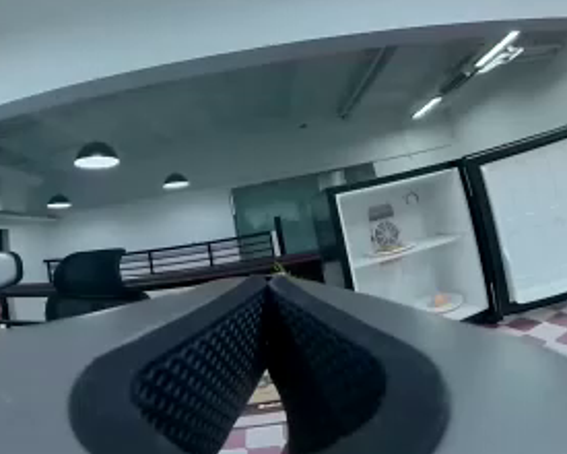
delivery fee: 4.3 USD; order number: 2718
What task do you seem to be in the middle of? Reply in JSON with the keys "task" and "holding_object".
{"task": "unclear, possibly something involving the open cabinet ahead", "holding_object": false}

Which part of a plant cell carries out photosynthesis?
Photosynthesis takes place in the chloroplasts.

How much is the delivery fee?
The delivery fee is 4.3 USD.

Compare the depth of point (112, 195) and the fridge at pixel (419, 228); which is closer to the camera?
The fridge at pixel (419, 228).

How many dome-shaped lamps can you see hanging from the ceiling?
I can see three dome-shaped hanging lamps.

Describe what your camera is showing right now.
My gripper's two dark, textured fingers are in the foreground of a white-walled room with hanging lamps, a black chair, and an open, dark-framed fridge with items on its white shelves.

